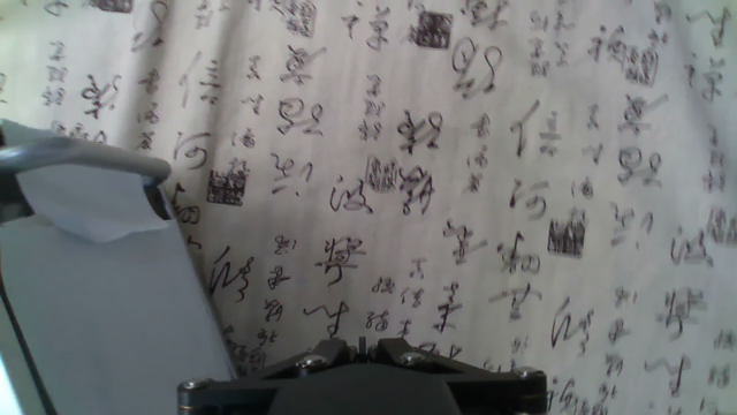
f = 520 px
Comparing the door at (99, 293) and point (569, 249), the more distant object is point (569, 249).
The distance from the camera to point (354, 167) comes out to 46.9 centimetres.
The 3D distance between point (580, 138) and the door at (99, 293) comes to 40.0 centimetres.
The depth of point (580, 138) is 47.2 centimetres.
The vector from point (354, 167) to point (686, 312) has a length of 32.5 centimetres.
The distance of point (569, 249) from point (556, 34) is about 19.5 centimetres.
The distance from the camera to point (556, 34) comes out to 47.3 centimetres.
